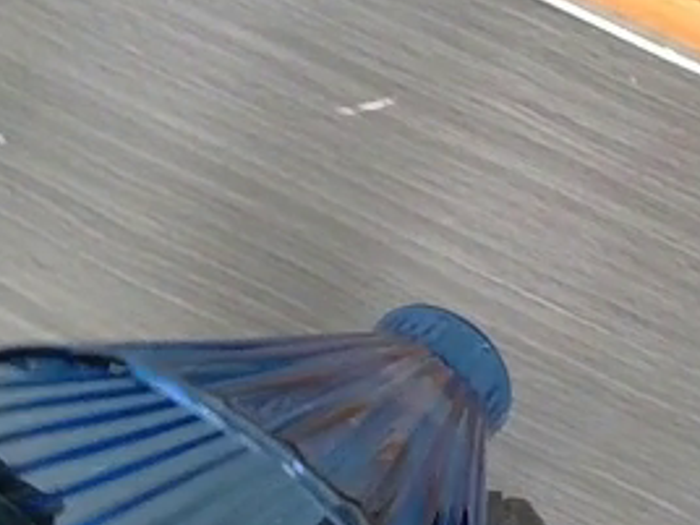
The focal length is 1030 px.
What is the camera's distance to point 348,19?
0.461 metres

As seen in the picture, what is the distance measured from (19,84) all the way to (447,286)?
0.687 feet

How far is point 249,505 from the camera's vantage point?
17.7 cm

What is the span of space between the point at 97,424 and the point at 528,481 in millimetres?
258

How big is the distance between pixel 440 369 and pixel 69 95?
0.335 meters

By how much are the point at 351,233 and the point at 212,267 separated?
0.059 m

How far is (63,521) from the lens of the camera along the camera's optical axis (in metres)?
0.161

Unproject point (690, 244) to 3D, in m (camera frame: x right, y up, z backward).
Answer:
(0.138, 0.008, -0.407)

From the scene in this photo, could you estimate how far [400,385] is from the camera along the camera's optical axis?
156 mm

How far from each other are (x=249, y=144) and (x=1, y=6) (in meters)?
0.134

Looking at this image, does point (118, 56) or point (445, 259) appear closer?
point (445, 259)

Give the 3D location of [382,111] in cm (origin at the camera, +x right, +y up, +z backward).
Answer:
(1.5, 6.3, -44.5)

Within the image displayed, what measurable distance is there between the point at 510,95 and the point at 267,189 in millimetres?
109

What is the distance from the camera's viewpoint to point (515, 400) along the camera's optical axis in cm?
39.6

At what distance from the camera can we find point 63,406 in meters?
0.151

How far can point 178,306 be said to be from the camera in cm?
42.8

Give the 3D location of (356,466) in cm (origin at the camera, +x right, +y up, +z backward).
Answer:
(0.1, -2.5, -12.5)

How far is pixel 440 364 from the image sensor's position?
17.8 centimetres

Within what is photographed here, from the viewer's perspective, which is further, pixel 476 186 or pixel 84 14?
pixel 84 14

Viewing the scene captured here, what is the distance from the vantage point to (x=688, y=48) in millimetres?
425

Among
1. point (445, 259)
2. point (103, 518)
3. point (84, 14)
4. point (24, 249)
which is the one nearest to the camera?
point (103, 518)

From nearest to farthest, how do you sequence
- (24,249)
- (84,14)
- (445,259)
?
(445,259) < (24,249) < (84,14)

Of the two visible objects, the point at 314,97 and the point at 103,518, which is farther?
the point at 314,97
